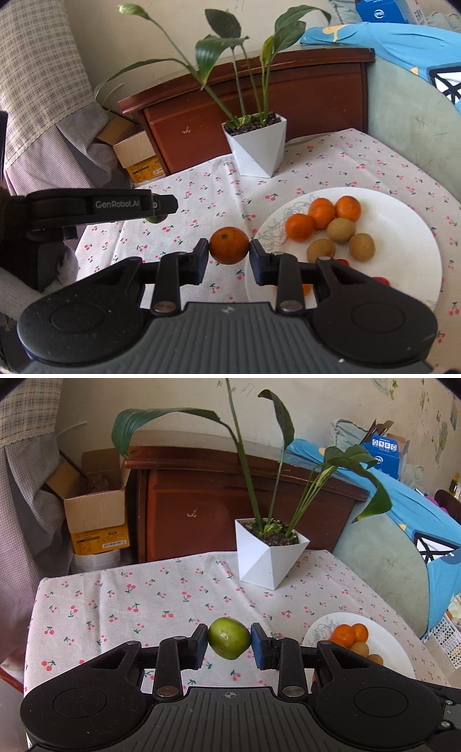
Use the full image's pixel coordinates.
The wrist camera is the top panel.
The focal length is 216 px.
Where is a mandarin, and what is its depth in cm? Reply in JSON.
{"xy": [228, 249], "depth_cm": 13.4}
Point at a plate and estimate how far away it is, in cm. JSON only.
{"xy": [403, 230], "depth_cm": 17.2}
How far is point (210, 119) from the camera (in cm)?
36.3
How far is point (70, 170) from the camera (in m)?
0.418
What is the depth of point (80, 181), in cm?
43.8
